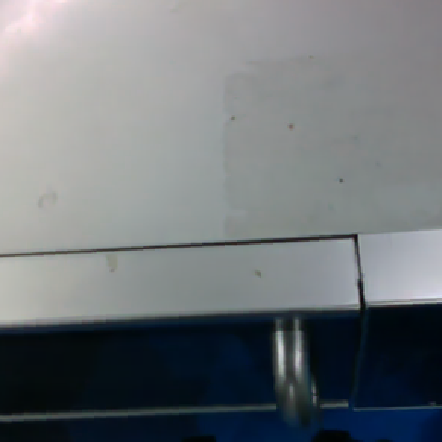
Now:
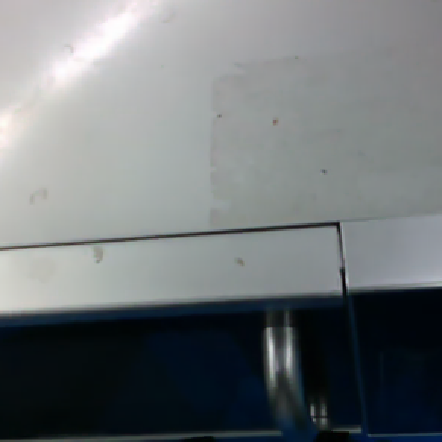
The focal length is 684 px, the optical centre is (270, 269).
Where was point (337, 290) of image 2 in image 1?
[355, 304]
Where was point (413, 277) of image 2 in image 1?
[430, 292]
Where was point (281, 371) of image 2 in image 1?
[290, 370]
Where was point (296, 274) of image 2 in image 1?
[314, 287]
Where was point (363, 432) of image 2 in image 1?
[350, 406]
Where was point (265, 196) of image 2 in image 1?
[280, 206]
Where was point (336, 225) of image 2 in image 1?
[354, 238]
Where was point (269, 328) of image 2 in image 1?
[279, 332]
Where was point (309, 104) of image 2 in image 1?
[324, 109]
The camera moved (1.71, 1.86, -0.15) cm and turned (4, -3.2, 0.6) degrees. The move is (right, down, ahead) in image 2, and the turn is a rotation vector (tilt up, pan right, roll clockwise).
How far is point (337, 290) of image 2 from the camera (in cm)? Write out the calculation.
In image 1: (355, 304)
Lens distortion: small
Corrected for the turn = (355, 304) rotated by (-4, 3.2, -0.6) degrees = (395, 352)
Shift in y = 352 − 290 = 62 px
Pixels from centre = 352 − 269 = 83 px
Depth = (focal length × move down − pixels from centre × move ahead) / shift = (684 × 1.86 − 83 × (-0.15)) / 62 = (1272.24 − (-12.45)) / 62 = 1284.69 / 62 = 20.7 cm
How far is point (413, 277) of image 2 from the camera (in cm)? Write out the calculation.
In image 1: (430, 292)
Lens distortion: small
Corrected for the turn = (430, 292) rotated by (-4, 3.2, -0.6) degrees = (472, 339)
Shift in y = 339 − 277 = 62 px
Pixels from centre = 339 − 269 = 70 px
Depth = (focal length × move down − pixels from centre × move ahead) / shift = (684 × 1.86 − 70 × (-0.15)) / 62 = (1272.24 − (-10.5)) / 62 = 1282.74 / 62 = 20.7 cm
